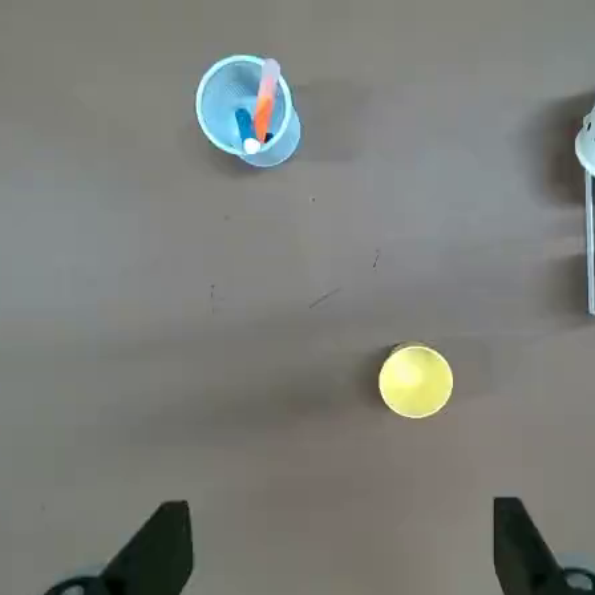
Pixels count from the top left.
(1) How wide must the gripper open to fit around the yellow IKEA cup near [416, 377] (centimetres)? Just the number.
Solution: 7.7
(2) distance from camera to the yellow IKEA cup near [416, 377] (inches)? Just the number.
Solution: 21.4
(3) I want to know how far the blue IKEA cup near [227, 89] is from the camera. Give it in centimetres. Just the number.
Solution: 51.0
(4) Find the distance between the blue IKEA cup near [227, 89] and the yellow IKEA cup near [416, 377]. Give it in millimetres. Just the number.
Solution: 349
